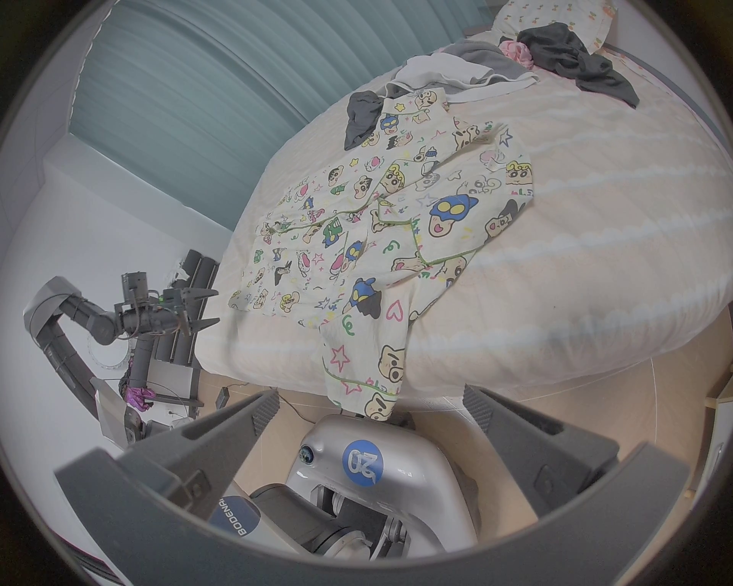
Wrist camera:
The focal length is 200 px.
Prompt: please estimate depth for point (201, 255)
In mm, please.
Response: 1804 millimeters

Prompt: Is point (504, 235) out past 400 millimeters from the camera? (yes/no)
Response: No

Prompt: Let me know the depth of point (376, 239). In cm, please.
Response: 24.7 centimeters

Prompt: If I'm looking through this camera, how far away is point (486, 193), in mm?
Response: 185 millimeters

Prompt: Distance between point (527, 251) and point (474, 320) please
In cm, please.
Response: 8.3 centimeters

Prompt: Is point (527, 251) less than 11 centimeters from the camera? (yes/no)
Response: No

